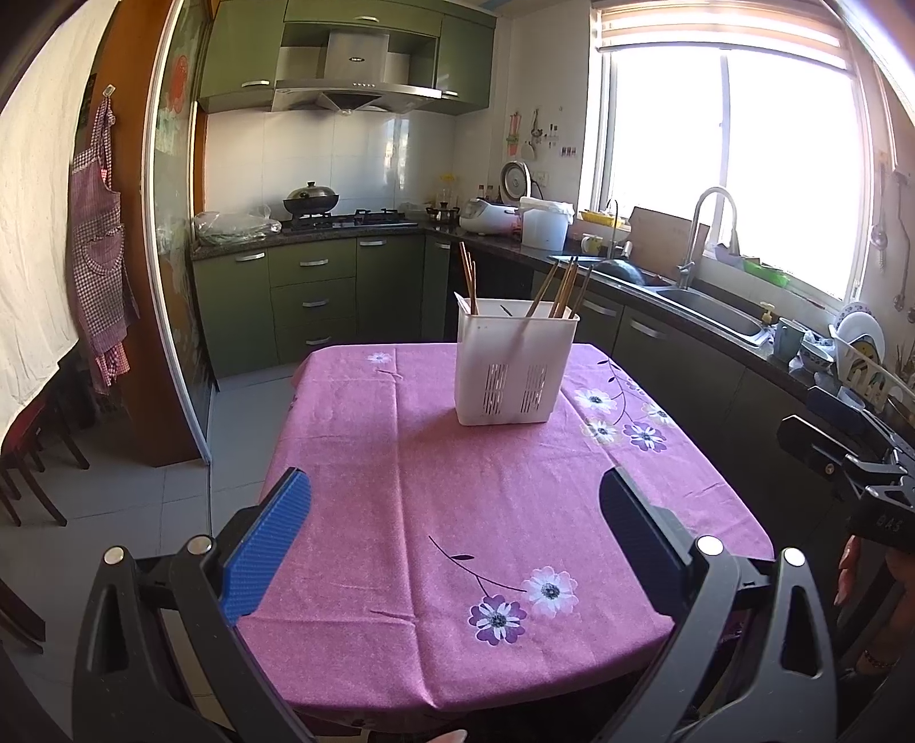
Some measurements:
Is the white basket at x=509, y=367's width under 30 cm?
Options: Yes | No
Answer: Yes
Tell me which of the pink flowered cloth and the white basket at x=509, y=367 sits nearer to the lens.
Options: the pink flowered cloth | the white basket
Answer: the pink flowered cloth
